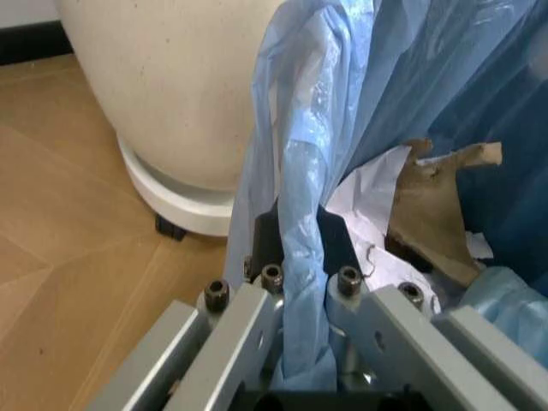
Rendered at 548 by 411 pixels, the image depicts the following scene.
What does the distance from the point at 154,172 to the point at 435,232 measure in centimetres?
38.4

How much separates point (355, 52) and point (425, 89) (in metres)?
0.11

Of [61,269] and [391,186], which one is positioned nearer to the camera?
[391,186]

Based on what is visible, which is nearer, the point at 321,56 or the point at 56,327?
the point at 321,56

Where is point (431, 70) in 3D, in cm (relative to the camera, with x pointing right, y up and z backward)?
(10.3, 6.6, -17.8)

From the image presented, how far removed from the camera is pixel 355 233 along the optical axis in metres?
0.20

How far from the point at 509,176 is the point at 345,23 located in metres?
0.17

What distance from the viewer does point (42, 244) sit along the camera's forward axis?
1.576ft

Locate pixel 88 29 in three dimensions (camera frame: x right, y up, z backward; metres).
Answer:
(-0.170, 0.124, -0.256)

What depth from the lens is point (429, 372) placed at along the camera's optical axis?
62mm

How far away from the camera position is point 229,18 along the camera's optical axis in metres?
0.22

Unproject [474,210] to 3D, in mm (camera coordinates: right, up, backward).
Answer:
(156, -2, -212)

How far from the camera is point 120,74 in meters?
0.27

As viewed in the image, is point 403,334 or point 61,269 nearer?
point 403,334

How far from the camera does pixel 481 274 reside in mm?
190

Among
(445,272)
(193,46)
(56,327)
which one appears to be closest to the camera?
(445,272)

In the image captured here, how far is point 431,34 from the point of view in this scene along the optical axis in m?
0.16

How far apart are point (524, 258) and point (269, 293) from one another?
8.13 inches

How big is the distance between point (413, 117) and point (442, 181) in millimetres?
44

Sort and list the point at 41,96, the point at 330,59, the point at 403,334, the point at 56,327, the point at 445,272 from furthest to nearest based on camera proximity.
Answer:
the point at 41,96, the point at 56,327, the point at 445,272, the point at 330,59, the point at 403,334

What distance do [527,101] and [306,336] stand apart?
184 mm

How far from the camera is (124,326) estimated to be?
17.33 inches

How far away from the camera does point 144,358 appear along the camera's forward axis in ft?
0.23
